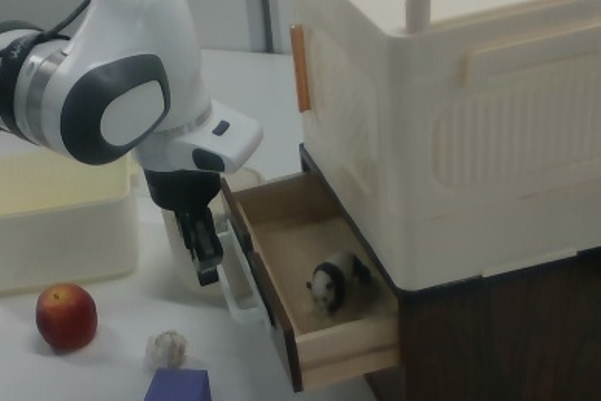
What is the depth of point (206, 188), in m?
0.927
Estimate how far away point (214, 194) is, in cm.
93.9
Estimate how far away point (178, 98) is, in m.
0.849
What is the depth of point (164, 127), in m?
0.863
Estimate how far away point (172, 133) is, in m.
0.866
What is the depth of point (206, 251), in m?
0.941
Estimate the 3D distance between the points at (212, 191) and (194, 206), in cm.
2.5
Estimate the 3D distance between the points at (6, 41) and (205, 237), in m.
0.269
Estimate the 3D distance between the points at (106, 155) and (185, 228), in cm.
18.5
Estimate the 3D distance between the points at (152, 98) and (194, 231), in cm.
18.2
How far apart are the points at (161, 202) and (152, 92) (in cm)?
15.9
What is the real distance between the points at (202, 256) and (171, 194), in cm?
7.1
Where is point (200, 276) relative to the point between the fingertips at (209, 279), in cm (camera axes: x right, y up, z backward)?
-1.0, 0.4, 1.7
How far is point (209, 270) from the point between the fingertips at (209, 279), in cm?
3.0
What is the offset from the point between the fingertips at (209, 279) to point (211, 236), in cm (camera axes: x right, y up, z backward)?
0.3, 4.6, 5.7
